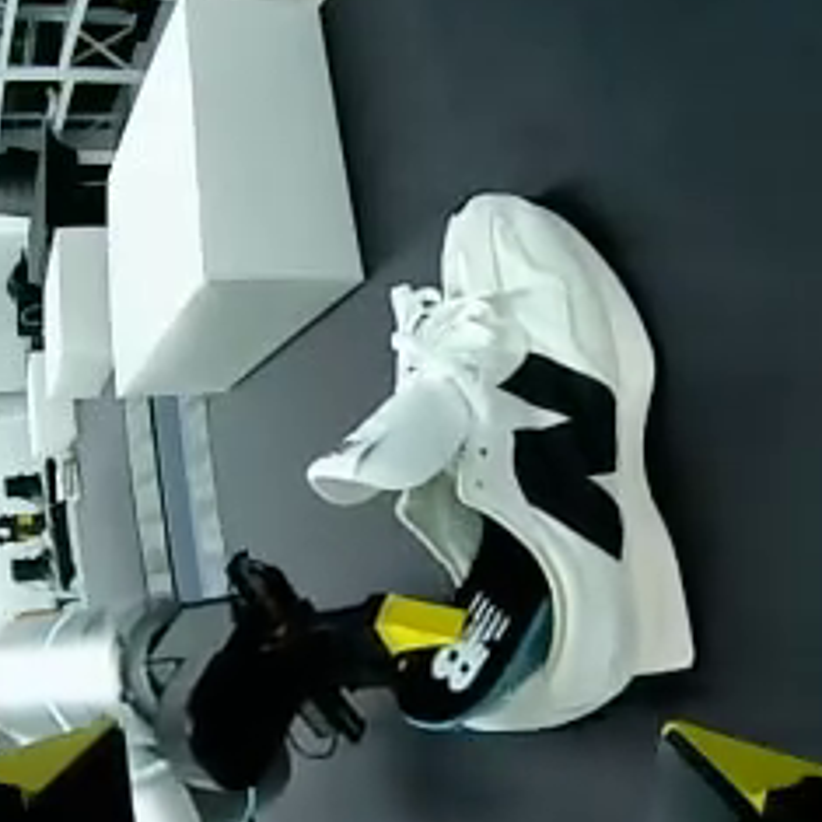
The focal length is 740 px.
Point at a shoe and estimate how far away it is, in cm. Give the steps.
Position in the image: (508, 431)
Edges: (317, 489), (643, 444)
Span in pixels = √((643 − 317)² + (489 − 444)²) = 329 px
Physical span ≈ 16.4 cm
Depth = focal length × physical span / span in pixels = 740 × 16.4 / 329 = 36.9 cm
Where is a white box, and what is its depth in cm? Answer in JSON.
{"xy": [229, 194], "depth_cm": 53.9}
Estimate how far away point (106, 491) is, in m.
1.817
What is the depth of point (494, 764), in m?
0.509
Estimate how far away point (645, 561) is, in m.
0.348
